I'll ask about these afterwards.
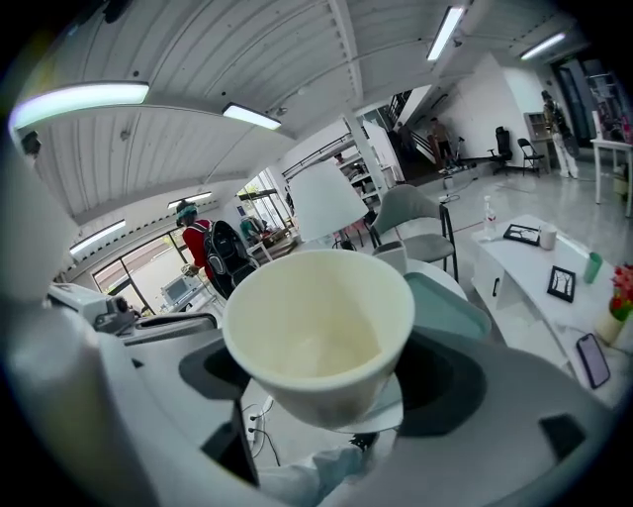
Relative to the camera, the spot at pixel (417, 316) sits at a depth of 25.5 centimeters.
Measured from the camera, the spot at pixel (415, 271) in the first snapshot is 35.2 centimeters away.
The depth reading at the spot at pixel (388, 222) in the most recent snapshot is 102.4 centimeters.
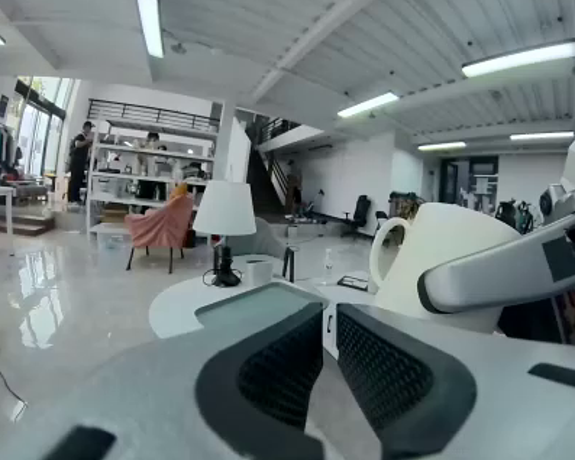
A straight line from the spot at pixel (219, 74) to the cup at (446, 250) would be 413.1 centimeters long.
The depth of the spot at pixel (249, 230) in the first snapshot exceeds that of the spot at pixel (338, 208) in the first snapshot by 450.1 centimeters.
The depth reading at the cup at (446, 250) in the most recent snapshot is 9.9 centimeters.
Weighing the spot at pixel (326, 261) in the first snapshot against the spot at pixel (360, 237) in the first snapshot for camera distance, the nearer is the spot at pixel (326, 261) in the first snapshot.
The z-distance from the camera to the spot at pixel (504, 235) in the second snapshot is 7.7 centimeters.
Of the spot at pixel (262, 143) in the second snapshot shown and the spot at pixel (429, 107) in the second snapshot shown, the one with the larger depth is the spot at pixel (262, 143) in the second snapshot shown.
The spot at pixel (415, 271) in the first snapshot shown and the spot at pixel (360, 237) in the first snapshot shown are 202.2 centimeters apart.
